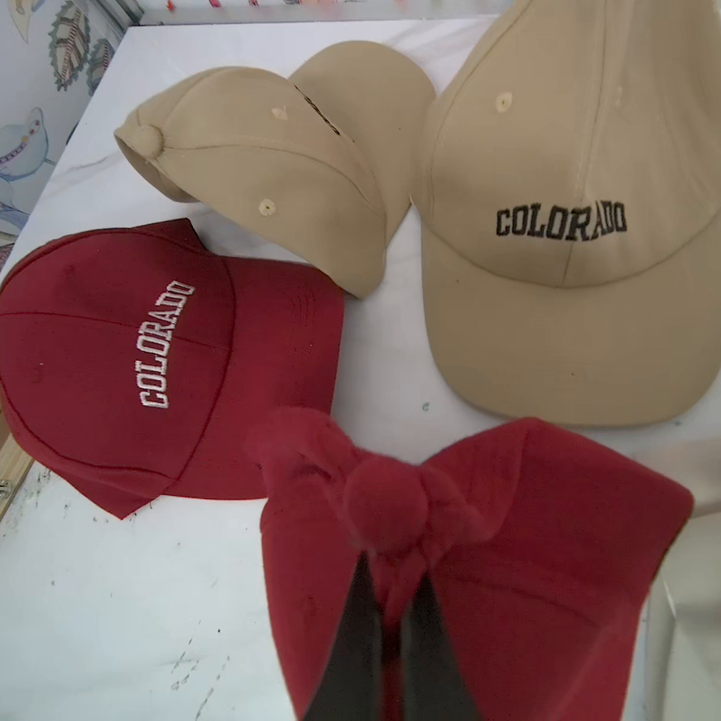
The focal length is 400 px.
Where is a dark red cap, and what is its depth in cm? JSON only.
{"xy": [154, 341], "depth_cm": 23.1}
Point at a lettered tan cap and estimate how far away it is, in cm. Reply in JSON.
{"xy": [590, 136], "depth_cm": 17.9}
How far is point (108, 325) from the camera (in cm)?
22.5
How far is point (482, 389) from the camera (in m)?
0.237
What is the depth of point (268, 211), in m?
0.216
